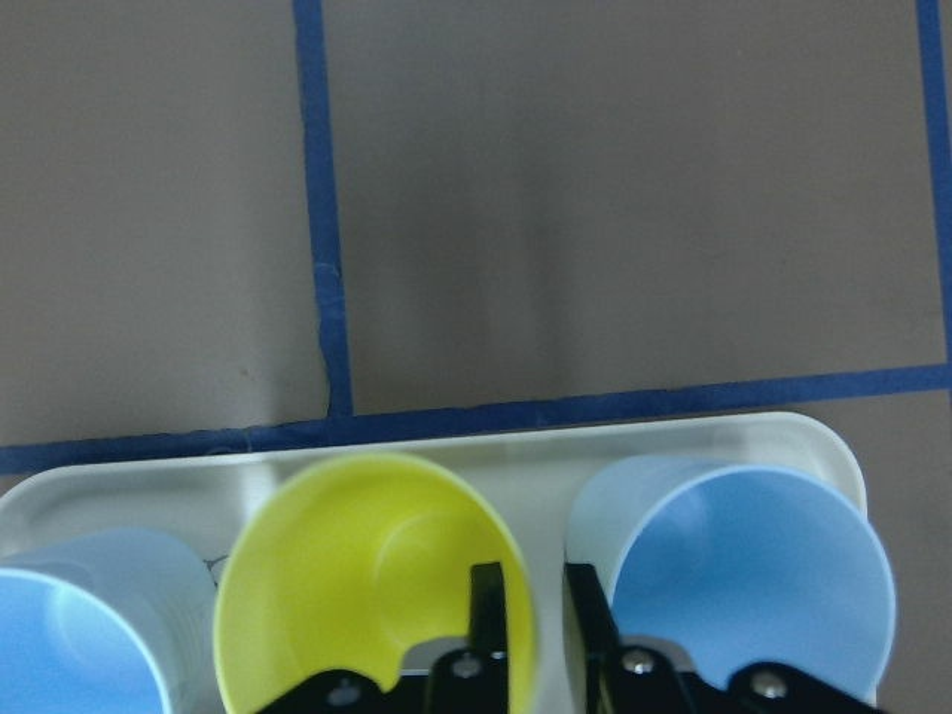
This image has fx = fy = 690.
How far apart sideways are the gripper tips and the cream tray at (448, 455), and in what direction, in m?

0.024 m left

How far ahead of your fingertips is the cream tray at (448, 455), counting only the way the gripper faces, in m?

about 0.083 m

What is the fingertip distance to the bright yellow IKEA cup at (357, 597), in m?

about 0.070 m

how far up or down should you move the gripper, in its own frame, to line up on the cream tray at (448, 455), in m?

0.015 m up

